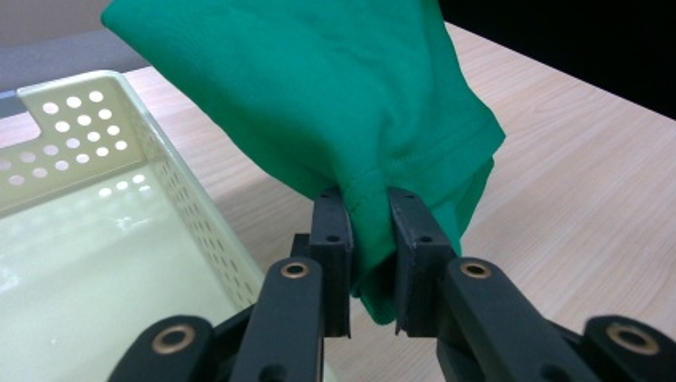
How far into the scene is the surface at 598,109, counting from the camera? 42.1 cm.
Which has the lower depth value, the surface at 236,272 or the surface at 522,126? The surface at 236,272.
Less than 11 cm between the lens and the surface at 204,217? No.
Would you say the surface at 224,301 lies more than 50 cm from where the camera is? No.
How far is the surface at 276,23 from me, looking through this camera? 14.4 cm.
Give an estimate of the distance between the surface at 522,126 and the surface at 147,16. 38.0 cm.
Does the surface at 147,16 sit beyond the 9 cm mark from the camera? Yes.
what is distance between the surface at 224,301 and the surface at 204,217 7.2 cm.
